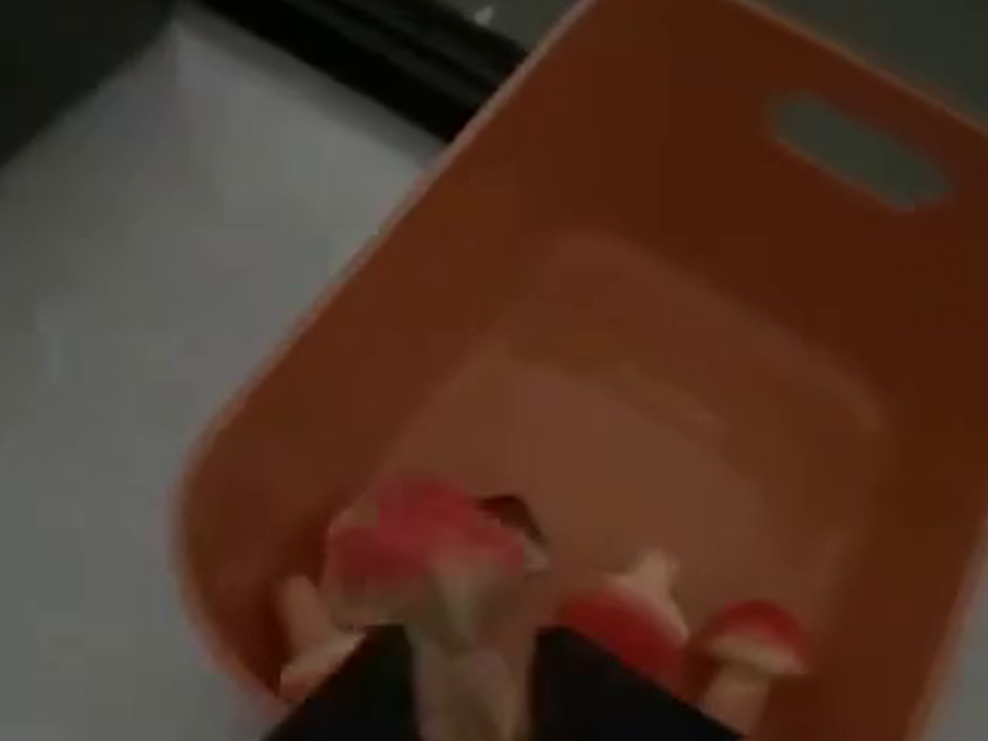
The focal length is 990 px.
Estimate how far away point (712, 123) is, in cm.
25.6
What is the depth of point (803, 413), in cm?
27.3
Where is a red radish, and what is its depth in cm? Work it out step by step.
Location: (754, 638)
Edge pixels: (708, 628), (770, 683)
Size in the image = sqrt((770 - 708)^2 + (683 - 628)^2) = 83 px
Actual size: about 1.8 cm
Depth = focal length * actual size / size in the image = 990 * 1.8 / 83 = 21.5 cm
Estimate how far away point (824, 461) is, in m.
0.266
